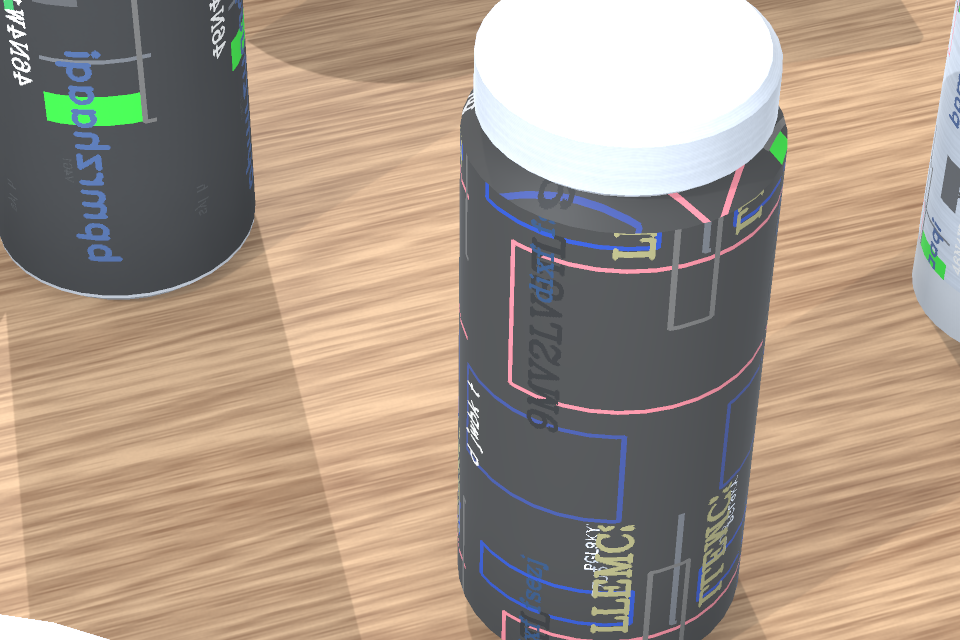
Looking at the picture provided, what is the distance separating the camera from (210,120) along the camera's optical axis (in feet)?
2.053

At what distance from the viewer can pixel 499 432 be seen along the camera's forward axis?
0.524 m

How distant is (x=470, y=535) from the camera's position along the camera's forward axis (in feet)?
1.825

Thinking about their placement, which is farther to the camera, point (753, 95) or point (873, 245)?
point (873, 245)

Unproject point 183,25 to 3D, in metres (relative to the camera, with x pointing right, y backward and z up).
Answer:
(-0.069, -0.602, 0.068)

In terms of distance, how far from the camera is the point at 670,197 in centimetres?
47.6

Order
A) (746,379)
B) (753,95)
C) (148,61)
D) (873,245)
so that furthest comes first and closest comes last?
1. (873,245)
2. (148,61)
3. (746,379)
4. (753,95)

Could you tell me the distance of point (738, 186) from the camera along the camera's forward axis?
1.580 feet

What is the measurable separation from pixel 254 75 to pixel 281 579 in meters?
0.189

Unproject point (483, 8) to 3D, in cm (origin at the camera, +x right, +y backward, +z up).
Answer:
(0.1, -74.8, 9.0)

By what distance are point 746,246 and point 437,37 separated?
0.864ft

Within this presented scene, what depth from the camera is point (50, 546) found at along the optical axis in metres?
0.591

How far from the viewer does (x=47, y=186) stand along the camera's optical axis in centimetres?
62.7

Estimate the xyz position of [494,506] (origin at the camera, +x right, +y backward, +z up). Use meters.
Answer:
(0.003, -0.539, -0.039)

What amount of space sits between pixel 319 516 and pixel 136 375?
0.066m

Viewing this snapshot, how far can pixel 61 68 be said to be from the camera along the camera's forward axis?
600 millimetres

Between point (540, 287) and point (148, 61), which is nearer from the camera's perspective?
point (540, 287)

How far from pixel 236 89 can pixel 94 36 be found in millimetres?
49

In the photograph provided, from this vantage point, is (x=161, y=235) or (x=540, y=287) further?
(x=161, y=235)

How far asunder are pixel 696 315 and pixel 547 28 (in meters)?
0.061

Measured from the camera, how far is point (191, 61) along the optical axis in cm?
61.0

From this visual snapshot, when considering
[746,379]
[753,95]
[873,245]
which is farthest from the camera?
[873,245]

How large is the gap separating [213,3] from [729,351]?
0.170m
